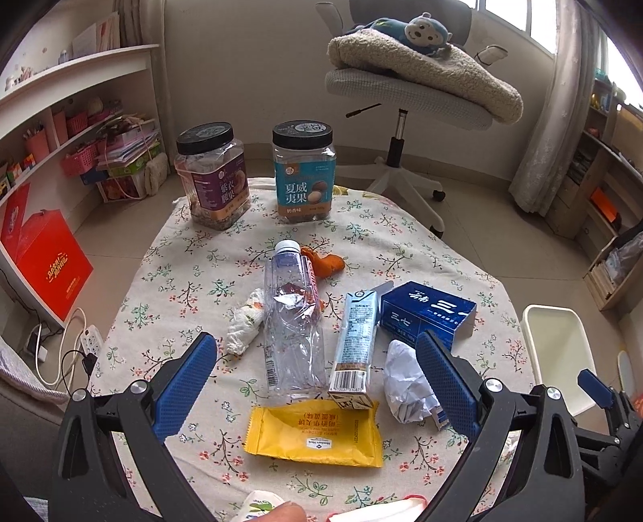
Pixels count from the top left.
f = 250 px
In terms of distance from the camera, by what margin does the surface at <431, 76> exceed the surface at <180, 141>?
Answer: 117 mm.
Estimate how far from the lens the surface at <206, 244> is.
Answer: 376 mm.
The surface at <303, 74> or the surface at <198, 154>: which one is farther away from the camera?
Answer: The surface at <303, 74>.
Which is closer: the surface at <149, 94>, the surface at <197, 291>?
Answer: The surface at <197, 291>.
